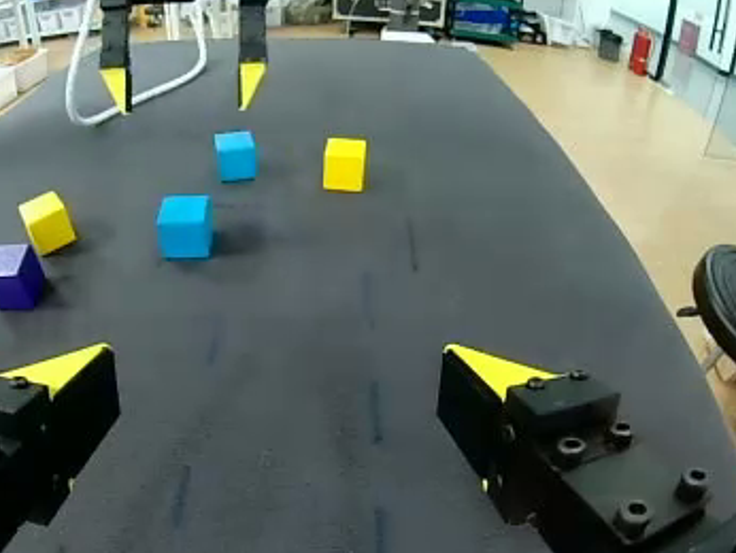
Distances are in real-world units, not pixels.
The point at column 152, row 275 and the point at column 94, row 483: distance? Tell me briefly.
=> Roughly 13.9 cm in a straight line.
Is the point at column 143, row 243 or is the point at column 534, row 143 the farther one from the camera? Tell me briefly.
=> Farther: the point at column 534, row 143
Of the point at column 94, row 483 and the point at column 269, row 392, which has the smaller depth? Answer in a sentence.
=> The closer one is the point at column 94, row 483.
Depth estimate for the point at column 205, row 158, please. Answer in a sentence.
=> That's 36.5 cm.
